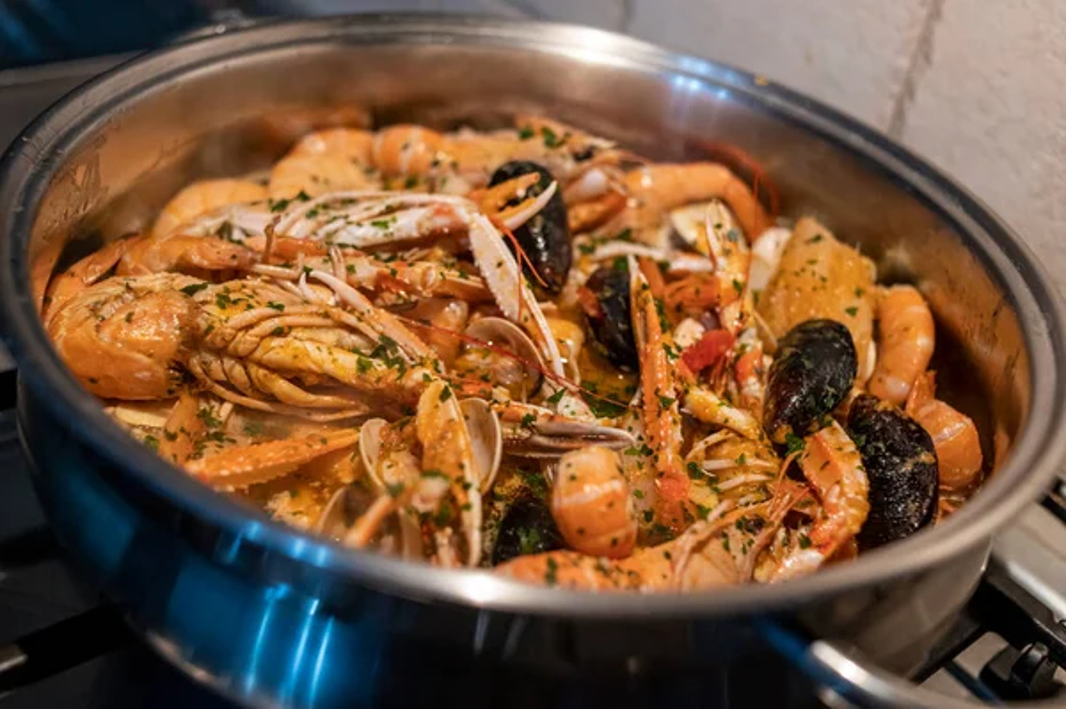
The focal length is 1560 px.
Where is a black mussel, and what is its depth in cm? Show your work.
Position in the image: (892, 470)
Edge pixels: (878, 398), (903, 537)
Span in pixels = sqrt((903 - 878)^2 + (537 - 398)^2) = 141 px
Actual span: about 4.2 cm
Depth = focal length * actual span / span in pixels = 1560 * 4.2 / 141 = 46.5 cm
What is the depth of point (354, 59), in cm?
58.2
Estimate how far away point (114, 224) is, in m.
0.53
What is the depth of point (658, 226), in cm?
58.8
